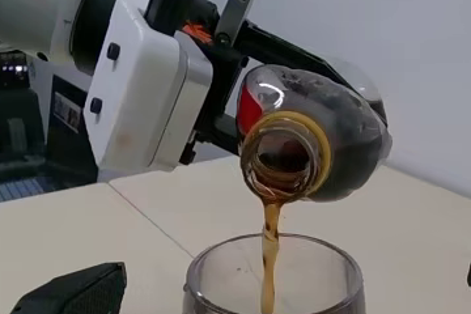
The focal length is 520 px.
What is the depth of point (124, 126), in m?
0.175
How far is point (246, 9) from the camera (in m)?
0.195
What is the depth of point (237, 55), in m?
0.206
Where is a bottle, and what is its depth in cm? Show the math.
Pixel: (314, 140)
Opposite edges: (314, 73), (314, 199)
Size in the image = 199 - 73 = 126 px
Real size ≈ 4.1 cm
Distance = focal length × real size / size in the image = 520 × 4.1 / 126 = 16.9 cm
